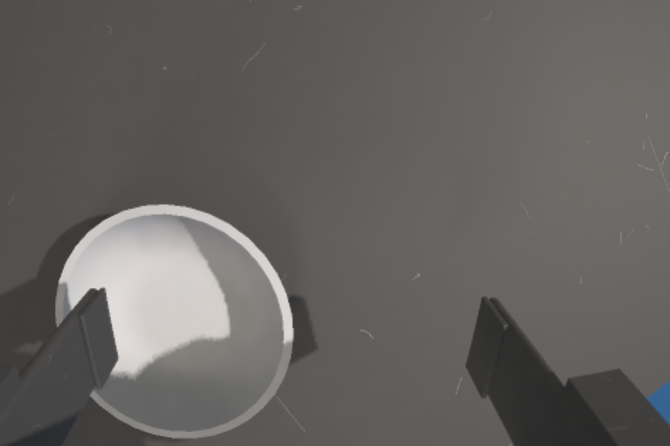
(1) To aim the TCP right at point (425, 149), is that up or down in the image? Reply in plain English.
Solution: For the jaws to point directly at point (425, 149), the camera frame direction is up.
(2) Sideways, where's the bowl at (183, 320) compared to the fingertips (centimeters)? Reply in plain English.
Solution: For the fingers to line up with the bowl, the hand should shift 4 cm to the left.
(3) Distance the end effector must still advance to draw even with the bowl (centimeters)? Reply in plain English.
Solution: Projected onto the approach axis, the distance from the fingertips to the bowl comes to 4 cm.
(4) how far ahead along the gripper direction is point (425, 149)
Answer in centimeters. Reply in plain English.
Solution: The axial distance from the jaws to point (425, 149) is 7 cm.
